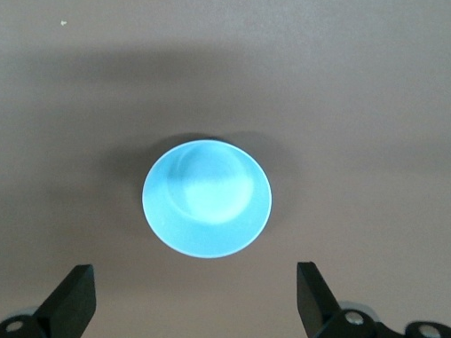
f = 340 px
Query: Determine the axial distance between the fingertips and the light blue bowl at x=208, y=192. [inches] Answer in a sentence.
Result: Projected onto the approach axis, the distance from the fingertips to the light blue bowl comes to 7.8 inches.
